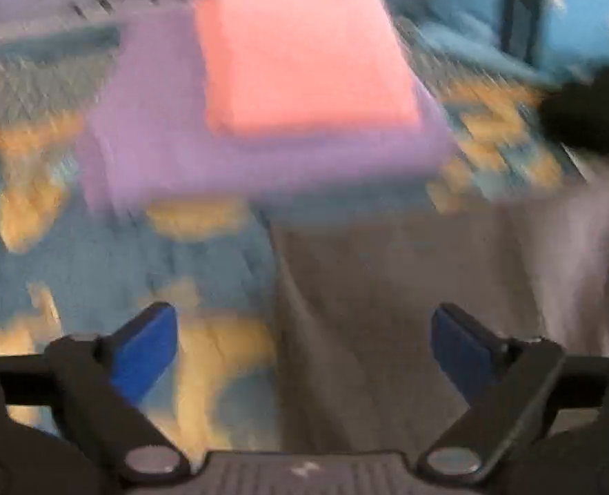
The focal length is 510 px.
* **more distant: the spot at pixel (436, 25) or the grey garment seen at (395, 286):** the spot at pixel (436, 25)
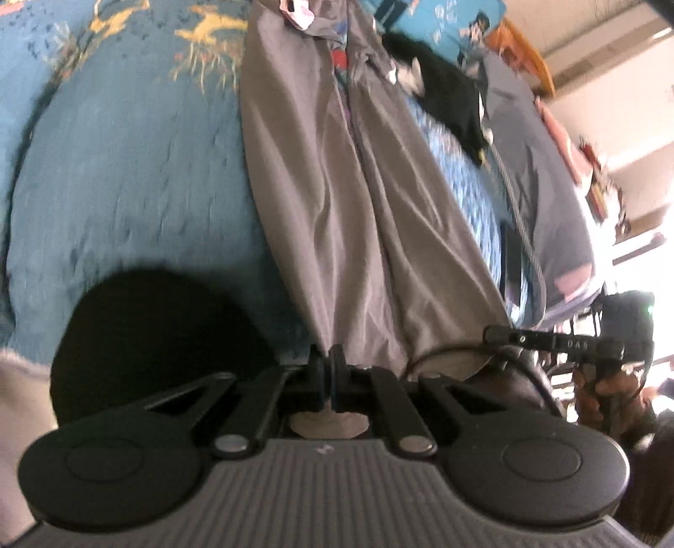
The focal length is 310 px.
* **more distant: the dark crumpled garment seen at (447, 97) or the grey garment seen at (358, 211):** the dark crumpled garment
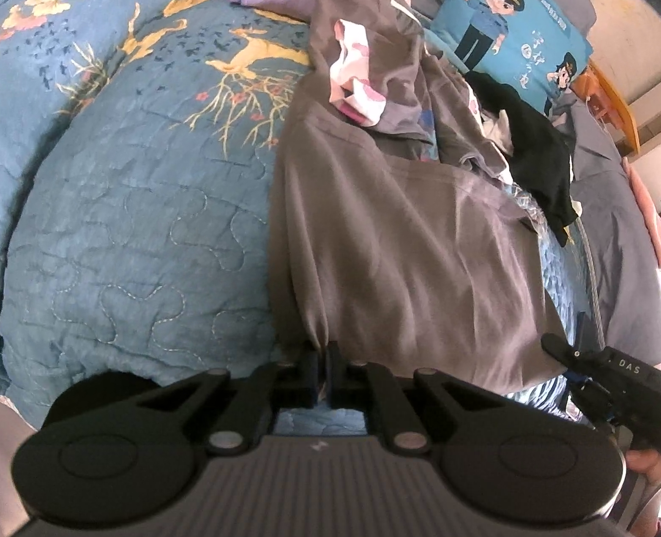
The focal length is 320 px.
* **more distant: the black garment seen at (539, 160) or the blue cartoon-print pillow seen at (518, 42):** the blue cartoon-print pillow
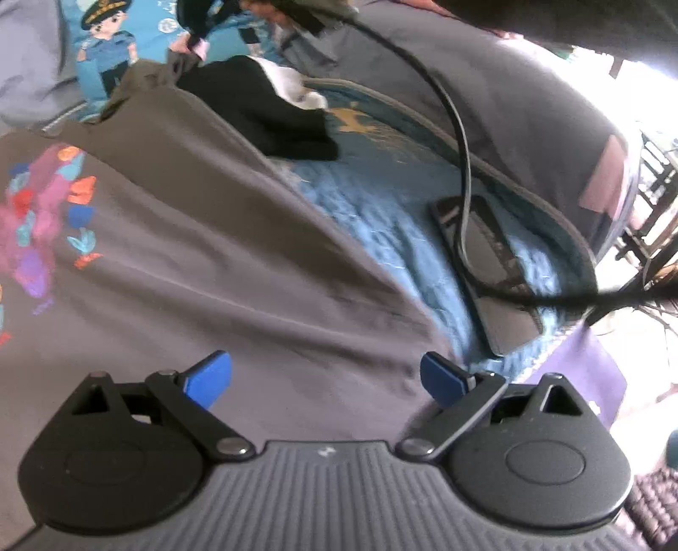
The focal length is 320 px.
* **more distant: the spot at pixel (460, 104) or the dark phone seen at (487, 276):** the spot at pixel (460, 104)
